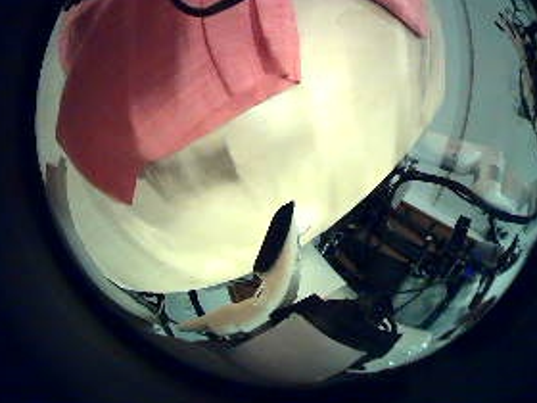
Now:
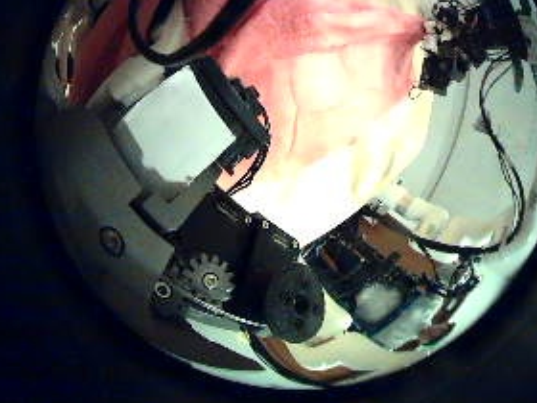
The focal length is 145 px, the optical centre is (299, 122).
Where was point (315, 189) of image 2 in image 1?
[341, 41]
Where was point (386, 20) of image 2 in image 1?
out of view
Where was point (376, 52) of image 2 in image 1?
out of view
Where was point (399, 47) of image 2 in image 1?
out of view
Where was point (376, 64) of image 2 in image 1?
out of view
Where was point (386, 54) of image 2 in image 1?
out of view
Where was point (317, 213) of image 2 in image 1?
[349, 134]
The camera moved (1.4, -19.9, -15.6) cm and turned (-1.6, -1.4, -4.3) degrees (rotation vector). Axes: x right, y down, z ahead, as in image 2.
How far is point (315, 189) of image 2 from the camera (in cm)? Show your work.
Match in image 1: (341, 41)
Lens distortion: too large to triangulate
Depth ~ 26.6 cm
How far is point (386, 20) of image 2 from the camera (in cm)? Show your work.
Match in image 1: out of view, so can't triangulate
Depth ~ 22.8 cm
